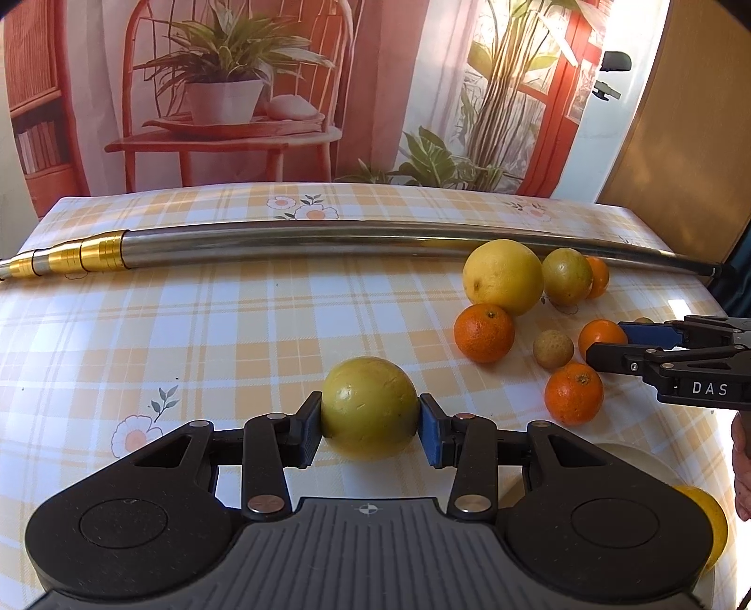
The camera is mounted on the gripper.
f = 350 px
Would a 8.3 centimetres slot accommodate the yellow-green round fruit at (369, 401) widthwise? Yes or no?
yes

The long silver metal pole and the pale plate at (639, 458): which of them is farther from the lens?
long silver metal pole

What is the distance between the camera and the yellow-green round fruit at (369, 401)? In centimetres, please. Just the number.
12.5

